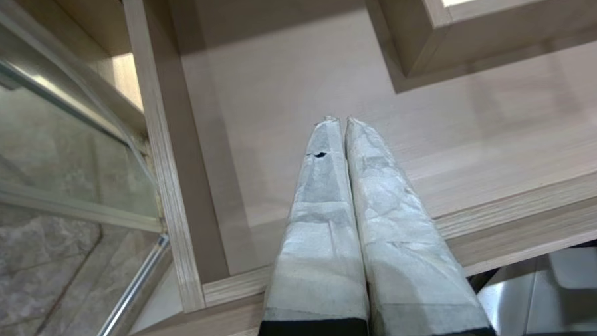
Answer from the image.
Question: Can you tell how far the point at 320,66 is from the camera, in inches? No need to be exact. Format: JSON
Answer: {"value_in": 20}

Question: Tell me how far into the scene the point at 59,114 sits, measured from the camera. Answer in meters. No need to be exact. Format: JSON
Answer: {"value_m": 0.46}

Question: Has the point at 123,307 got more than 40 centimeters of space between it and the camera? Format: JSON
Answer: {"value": true}

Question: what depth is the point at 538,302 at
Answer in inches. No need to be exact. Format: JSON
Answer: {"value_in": 18}

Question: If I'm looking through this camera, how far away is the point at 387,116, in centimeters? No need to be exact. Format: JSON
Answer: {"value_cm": 48}

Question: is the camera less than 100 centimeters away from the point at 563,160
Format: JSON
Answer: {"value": true}

